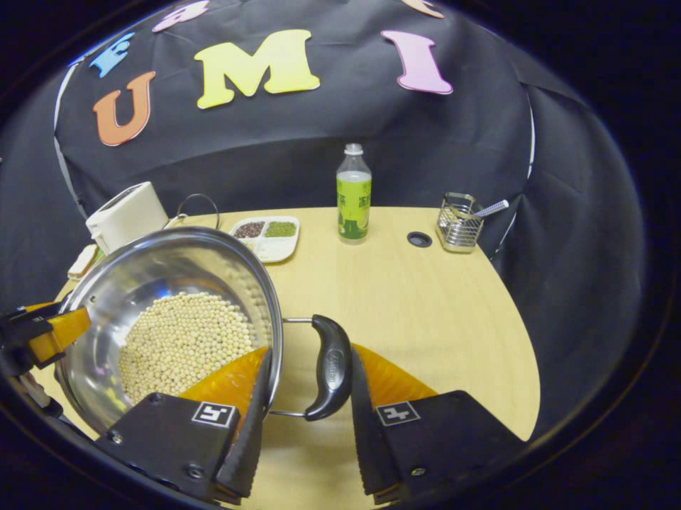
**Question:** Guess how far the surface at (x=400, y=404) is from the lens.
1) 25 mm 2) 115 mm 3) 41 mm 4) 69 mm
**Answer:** 4) 69 mm

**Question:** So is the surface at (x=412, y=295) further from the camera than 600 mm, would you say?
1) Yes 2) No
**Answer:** 2) No

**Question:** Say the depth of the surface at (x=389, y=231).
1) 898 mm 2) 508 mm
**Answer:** 2) 508 mm

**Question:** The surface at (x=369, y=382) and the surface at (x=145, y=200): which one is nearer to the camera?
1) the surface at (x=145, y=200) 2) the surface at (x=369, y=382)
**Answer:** 2) the surface at (x=369, y=382)

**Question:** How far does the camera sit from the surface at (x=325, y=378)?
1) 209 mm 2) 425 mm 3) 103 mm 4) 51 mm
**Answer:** 3) 103 mm

